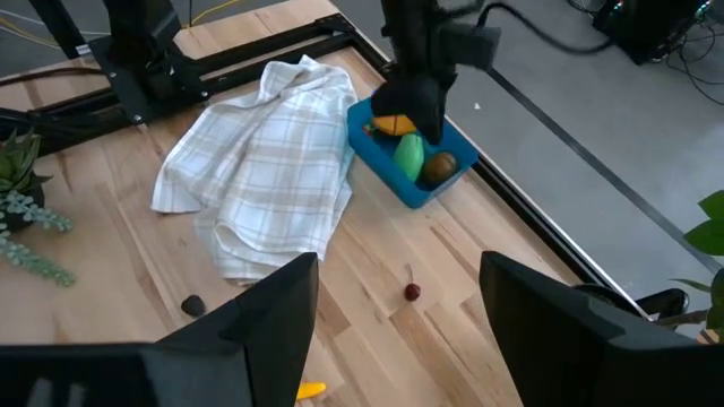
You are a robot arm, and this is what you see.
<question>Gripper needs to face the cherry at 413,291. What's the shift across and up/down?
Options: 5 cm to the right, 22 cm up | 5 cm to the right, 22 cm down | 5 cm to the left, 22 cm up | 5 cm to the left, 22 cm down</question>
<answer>5 cm to the right, 22 cm down</answer>
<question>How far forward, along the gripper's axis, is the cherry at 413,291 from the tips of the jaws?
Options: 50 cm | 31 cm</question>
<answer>31 cm</answer>
